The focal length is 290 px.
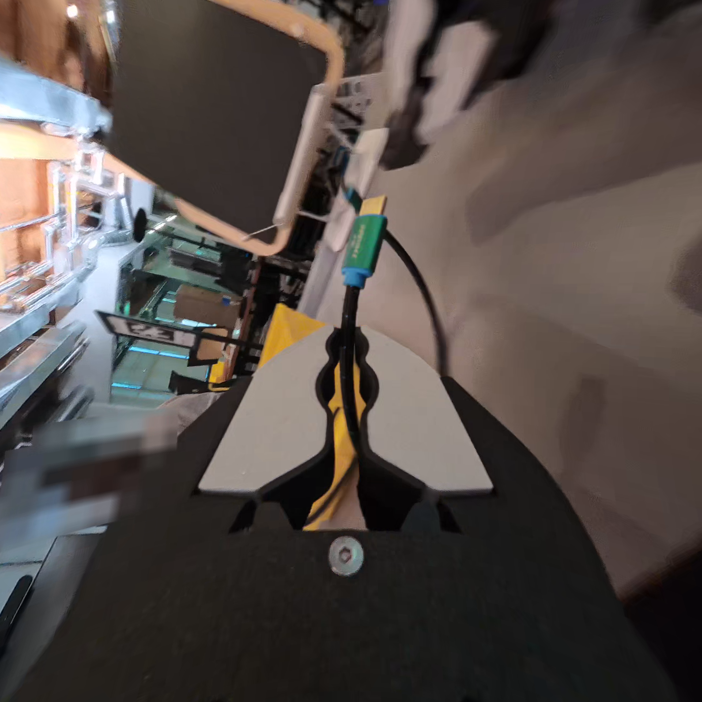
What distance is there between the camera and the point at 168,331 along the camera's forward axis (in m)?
1.067

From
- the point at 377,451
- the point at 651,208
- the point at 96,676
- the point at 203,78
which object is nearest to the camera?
the point at 96,676

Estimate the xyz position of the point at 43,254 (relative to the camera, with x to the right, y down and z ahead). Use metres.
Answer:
(-4.169, -1.310, 3.991)

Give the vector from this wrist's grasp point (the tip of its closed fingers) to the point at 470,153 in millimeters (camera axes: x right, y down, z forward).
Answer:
(123, -192, 158)

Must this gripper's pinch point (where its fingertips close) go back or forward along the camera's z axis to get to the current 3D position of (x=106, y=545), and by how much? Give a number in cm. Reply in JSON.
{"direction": "back", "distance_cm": 9.0}

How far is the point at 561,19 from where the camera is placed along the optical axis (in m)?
0.234

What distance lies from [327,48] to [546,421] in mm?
556

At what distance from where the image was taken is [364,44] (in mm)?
3421

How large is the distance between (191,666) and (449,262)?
0.308 m

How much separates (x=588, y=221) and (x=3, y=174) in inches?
223.51

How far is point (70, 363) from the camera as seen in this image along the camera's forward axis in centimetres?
453.4

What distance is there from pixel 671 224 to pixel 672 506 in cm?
13.4

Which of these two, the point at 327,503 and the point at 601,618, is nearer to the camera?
the point at 601,618

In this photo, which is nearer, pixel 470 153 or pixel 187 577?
pixel 187 577

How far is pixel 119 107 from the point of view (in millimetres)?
563

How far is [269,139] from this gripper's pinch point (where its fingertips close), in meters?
0.485

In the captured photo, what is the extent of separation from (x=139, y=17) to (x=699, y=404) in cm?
85.9

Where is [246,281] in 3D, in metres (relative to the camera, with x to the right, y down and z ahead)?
(-0.883, -0.587, 2.482)

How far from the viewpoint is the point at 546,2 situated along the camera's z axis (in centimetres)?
14.1

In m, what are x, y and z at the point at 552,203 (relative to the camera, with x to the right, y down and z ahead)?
(0.142, -0.104, 0.208)

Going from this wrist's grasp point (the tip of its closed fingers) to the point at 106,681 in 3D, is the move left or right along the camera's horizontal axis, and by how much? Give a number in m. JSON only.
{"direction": "left", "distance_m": 0.030}

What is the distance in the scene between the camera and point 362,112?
208.9cm

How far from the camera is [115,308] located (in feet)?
16.010

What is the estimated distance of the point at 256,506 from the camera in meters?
0.061

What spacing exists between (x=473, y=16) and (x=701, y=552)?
0.263 m

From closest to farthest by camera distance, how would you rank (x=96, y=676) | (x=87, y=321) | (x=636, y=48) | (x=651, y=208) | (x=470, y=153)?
(x=96, y=676) < (x=651, y=208) < (x=636, y=48) < (x=470, y=153) < (x=87, y=321)

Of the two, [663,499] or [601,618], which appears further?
[663,499]
